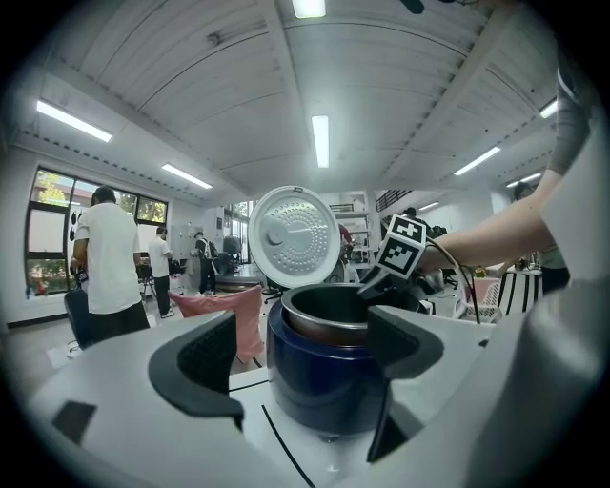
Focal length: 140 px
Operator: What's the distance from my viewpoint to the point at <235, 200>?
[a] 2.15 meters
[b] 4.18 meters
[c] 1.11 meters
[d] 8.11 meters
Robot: [b] 4.18 meters
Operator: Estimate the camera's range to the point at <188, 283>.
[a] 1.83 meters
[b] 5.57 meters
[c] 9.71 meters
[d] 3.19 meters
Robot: [d] 3.19 meters
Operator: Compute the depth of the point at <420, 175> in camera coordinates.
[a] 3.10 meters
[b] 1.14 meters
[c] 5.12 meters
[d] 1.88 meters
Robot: [a] 3.10 meters
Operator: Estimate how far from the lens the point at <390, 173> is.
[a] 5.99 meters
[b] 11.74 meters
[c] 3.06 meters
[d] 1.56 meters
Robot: [c] 3.06 meters
